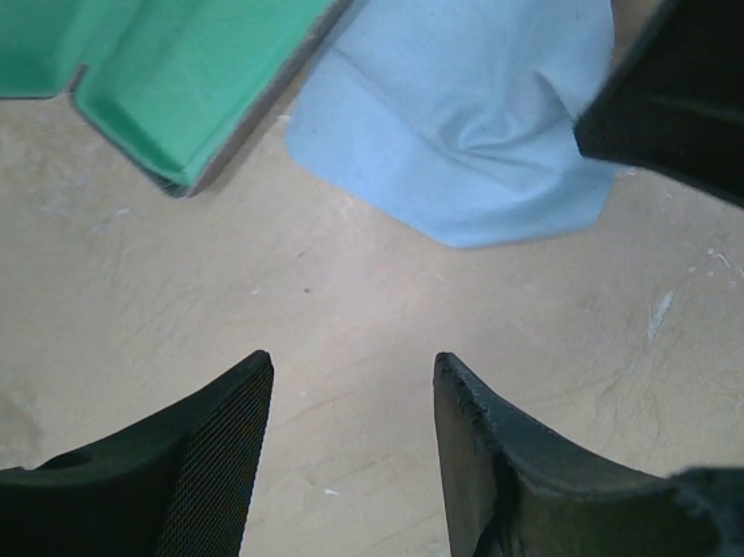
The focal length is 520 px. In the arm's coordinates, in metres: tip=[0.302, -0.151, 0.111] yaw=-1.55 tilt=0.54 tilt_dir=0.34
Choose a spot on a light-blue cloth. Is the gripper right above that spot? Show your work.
Light-blue cloth: at (450, 84)
Where the gripper would land: (399, 266)
Gap right in the image ~ 0.020 m
Gap up in the image ~ 0.079 m
Image right, in the arm's axes = (cos(yaw), sin(yaw)) = (cos(-1.55), sin(-1.55)) = (0.021, -1.000)
Image up, in the arm's axes = (-sin(yaw), cos(yaw)) = (1.000, 0.021)
Move = gap right * image right + gap up * image up = 0.020 * (0.021, -1.000) + 0.079 * (1.000, 0.021) = (0.079, -0.018) m
Goal = tip + move = (0.302, -0.151) + (0.079, -0.018) = (0.381, -0.169) m
Length of the move = sqrt(0.079**2 + (-0.018)**2) = 0.081 m
Lined up (within 0.02 m)? 0.081 >= 0.02, so no
